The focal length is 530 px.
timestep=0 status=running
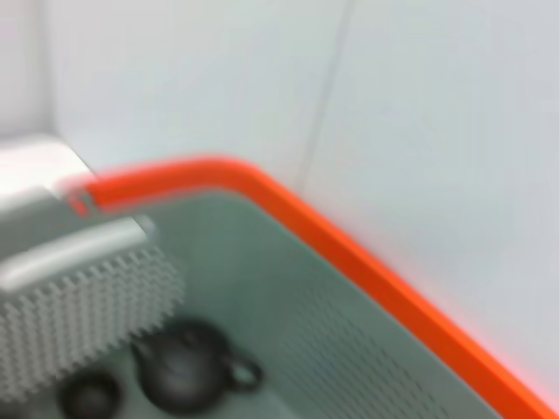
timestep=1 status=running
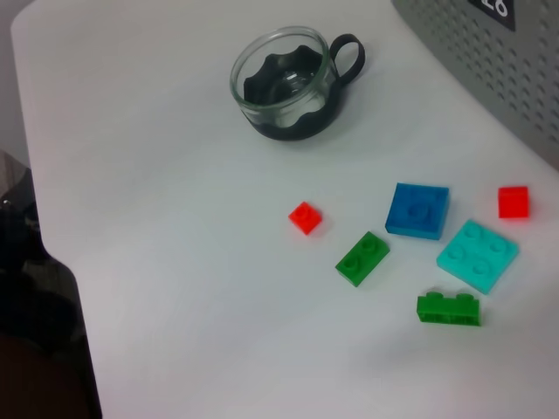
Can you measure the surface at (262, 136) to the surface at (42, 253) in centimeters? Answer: 97.5 cm.
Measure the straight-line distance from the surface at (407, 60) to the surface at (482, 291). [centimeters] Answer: 18.6 cm.
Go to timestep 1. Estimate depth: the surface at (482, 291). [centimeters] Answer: 28.8 cm.
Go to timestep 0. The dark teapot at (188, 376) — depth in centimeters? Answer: 41.4 cm.
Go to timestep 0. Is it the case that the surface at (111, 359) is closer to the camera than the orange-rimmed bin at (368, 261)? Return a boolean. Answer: False
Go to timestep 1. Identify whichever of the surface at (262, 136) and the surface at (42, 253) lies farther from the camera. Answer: The surface at (42, 253).
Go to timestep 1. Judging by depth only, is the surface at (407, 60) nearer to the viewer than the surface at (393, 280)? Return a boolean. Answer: False
